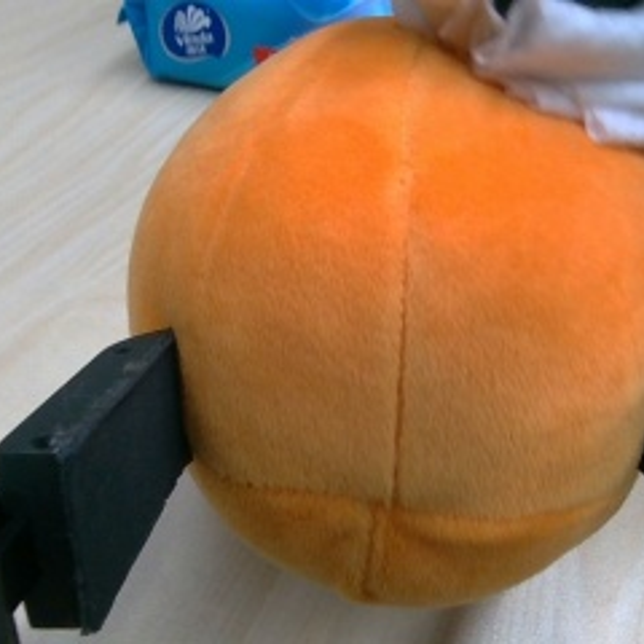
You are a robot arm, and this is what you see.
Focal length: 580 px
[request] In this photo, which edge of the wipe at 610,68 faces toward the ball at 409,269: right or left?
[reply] left
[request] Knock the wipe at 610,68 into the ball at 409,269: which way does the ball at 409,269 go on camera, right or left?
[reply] left
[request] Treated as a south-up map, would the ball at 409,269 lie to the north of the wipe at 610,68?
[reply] yes
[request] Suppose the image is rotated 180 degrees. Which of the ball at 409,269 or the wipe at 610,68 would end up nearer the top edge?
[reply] the ball
